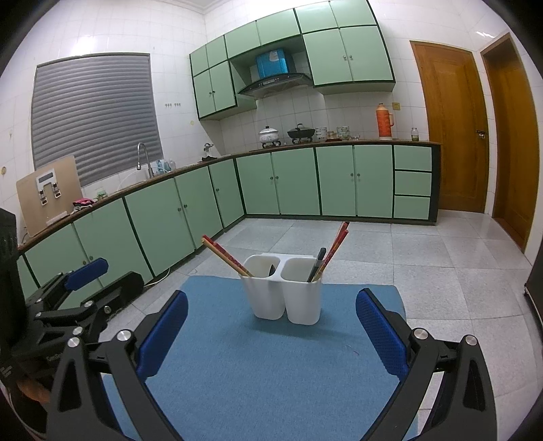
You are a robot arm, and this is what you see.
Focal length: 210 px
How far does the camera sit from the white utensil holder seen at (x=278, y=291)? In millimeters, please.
about 370 mm
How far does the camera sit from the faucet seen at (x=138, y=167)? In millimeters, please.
about 1493 mm
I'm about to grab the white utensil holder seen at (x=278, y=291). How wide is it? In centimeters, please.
about 14.0 cm
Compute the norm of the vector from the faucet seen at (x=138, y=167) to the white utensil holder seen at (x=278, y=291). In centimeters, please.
about 175.6 cm
